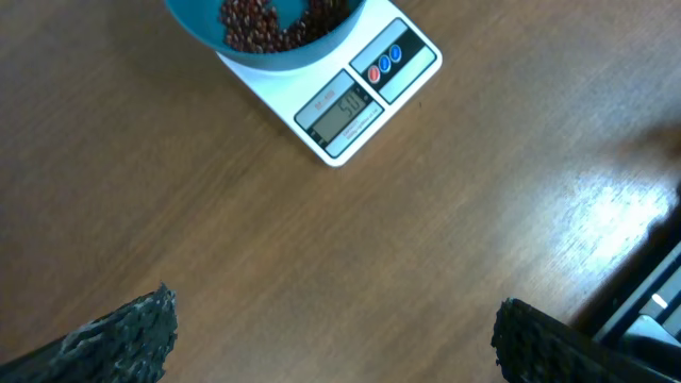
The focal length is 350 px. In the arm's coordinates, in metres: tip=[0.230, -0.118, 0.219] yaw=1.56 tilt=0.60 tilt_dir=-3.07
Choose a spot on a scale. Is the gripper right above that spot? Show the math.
Scale: at (336, 97)
Where the gripper would land: (352, 263)
Offset right in the image ≈ -0.017 m
Offset up in the image ≈ 0.153 m
Image right, in the arm's axes = (cos(yaw), sin(yaw)) = (cos(1.56), sin(1.56)) = (0.011, 1.000)
Image up, in the arm's axes = (-sin(yaw), cos(yaw)) = (-1.000, 0.011)
Move = offset right × image right + offset up × image up = -0.017 × (0.011, 1.000) + 0.153 × (-1.000, 0.011) = (-0.153, -0.015) m
Goal = tip + move = (0.230, -0.118) + (-0.153, -0.015) = (0.077, -0.133) m
Length of the move = √((-0.153)² + (-0.015)²) = 0.154 m
Lined up (within 0.02 m)? 0.154 ≥ 0.02, so no
